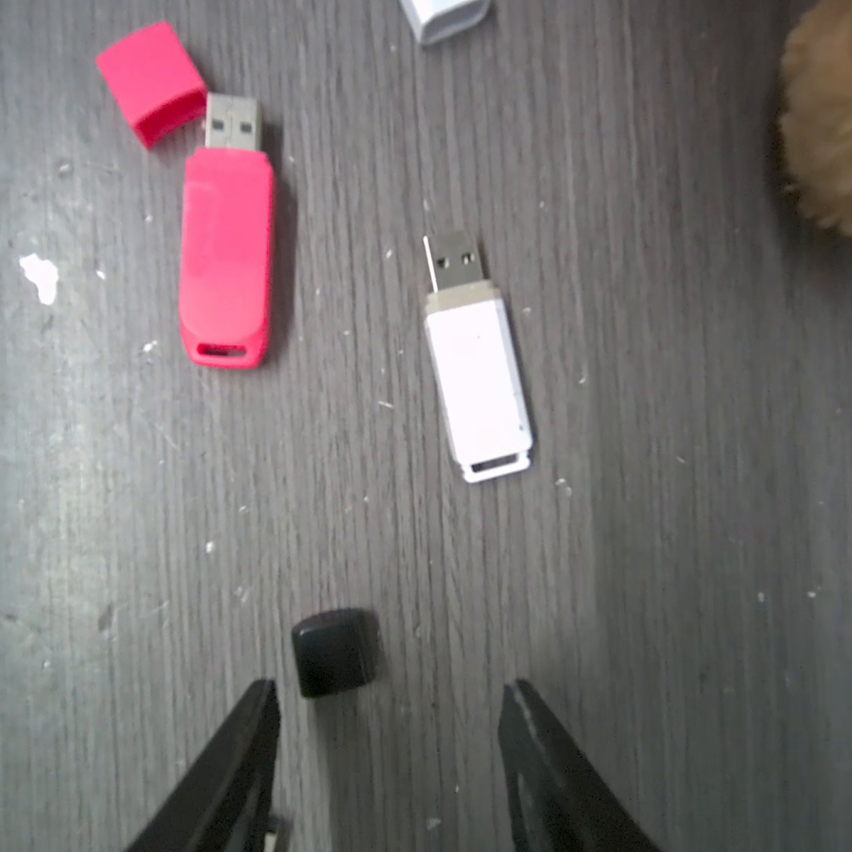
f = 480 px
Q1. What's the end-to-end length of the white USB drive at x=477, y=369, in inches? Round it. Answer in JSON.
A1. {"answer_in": 2}

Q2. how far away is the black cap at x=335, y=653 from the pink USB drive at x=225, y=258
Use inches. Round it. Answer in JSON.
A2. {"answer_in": 3}

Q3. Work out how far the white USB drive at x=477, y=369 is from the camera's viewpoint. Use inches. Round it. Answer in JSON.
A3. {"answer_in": 4}

